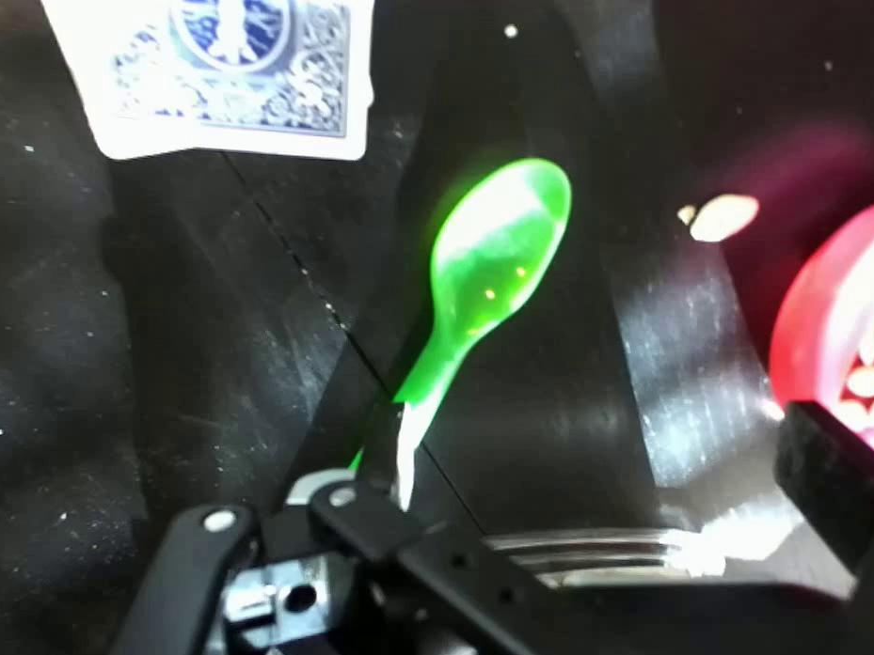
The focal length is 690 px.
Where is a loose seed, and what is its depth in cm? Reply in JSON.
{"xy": [723, 219], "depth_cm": 21.6}
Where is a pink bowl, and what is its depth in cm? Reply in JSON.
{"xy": [803, 310], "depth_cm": 21.8}
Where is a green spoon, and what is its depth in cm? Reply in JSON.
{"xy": [498, 254], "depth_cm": 19.5}
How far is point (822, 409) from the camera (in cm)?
14.9
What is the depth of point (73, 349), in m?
0.18
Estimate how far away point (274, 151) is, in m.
0.17
